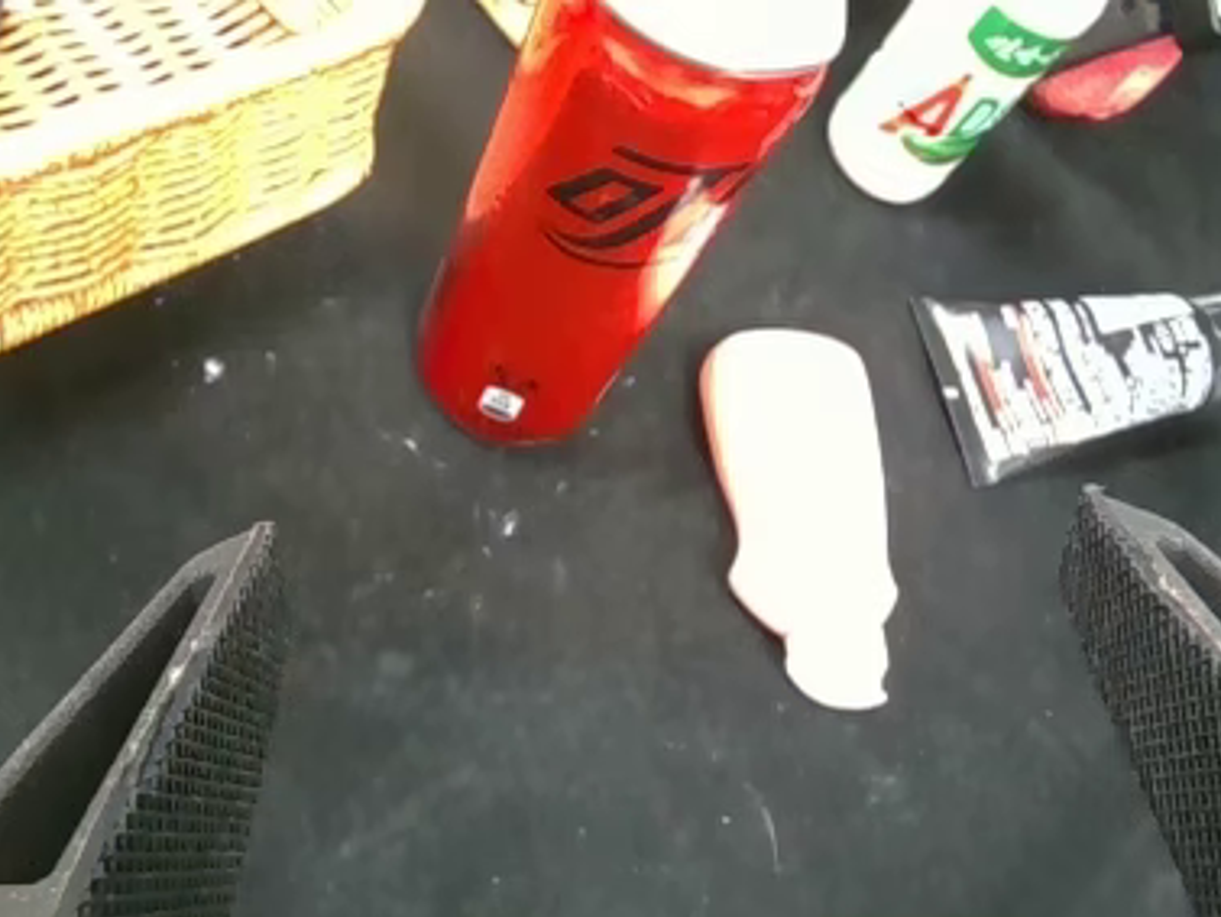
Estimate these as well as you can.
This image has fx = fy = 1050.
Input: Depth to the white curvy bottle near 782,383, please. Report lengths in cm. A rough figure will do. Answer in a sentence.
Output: The white curvy bottle near 782,383 has a depth from the camera of 32 cm.
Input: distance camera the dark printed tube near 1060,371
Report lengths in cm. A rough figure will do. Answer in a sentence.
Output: The dark printed tube near 1060,371 appears at a camera distance of 38 cm.
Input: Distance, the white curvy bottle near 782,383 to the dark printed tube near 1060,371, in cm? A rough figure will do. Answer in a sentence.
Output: The actual distance between the white curvy bottle near 782,383 and the dark printed tube near 1060,371 is close to 13 cm.
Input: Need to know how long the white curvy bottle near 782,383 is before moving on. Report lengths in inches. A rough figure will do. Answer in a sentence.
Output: The true length of the white curvy bottle near 782,383, not its pixel size, is 5 in.
